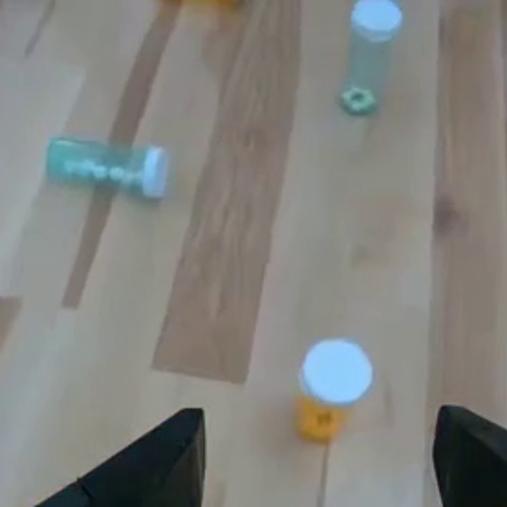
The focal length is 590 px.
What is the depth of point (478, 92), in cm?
38.0
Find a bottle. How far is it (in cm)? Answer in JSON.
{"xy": [83, 161], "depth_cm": 31.7}
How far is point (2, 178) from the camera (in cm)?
33.1
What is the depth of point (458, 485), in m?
0.094
